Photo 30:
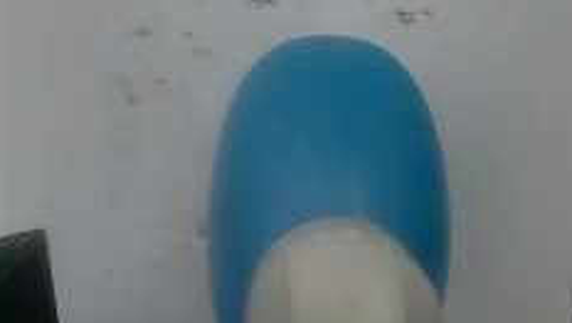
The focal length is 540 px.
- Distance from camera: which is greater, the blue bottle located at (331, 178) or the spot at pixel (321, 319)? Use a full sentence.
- Checking the blue bottle located at (331, 178) against the spot at pixel (321, 319), the farther from the camera turns out to be the blue bottle located at (331, 178).
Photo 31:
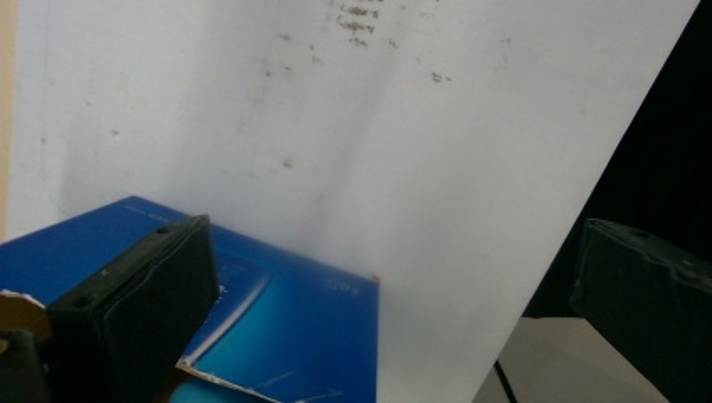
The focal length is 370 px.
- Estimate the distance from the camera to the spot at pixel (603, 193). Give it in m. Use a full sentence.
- Measured from the camera, the spot at pixel (603, 193) is 0.345 m away.
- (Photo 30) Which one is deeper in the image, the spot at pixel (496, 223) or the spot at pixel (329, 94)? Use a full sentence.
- Out of the spot at pixel (329, 94) and the spot at pixel (496, 223), the one further from the camera is the spot at pixel (496, 223).
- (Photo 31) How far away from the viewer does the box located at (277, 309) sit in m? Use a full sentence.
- The distance from the camera to the box located at (277, 309) comes out to 0.256 m.
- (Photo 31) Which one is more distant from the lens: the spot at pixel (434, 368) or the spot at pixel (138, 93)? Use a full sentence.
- Of the two, the spot at pixel (434, 368) and the spot at pixel (138, 93), the farther is the spot at pixel (434, 368).
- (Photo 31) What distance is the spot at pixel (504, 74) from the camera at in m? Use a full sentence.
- The spot at pixel (504, 74) is at a depth of 0.290 m.
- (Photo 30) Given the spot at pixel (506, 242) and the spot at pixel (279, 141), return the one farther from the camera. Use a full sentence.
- Of the spot at pixel (506, 242) and the spot at pixel (279, 141), the one sitting further away is the spot at pixel (506, 242).
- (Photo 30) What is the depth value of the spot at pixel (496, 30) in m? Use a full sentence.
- The distance between the lens and the spot at pixel (496, 30) is 0.263 m.
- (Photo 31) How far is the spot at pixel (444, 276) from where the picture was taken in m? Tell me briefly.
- The depth of the spot at pixel (444, 276) is 0.343 m.
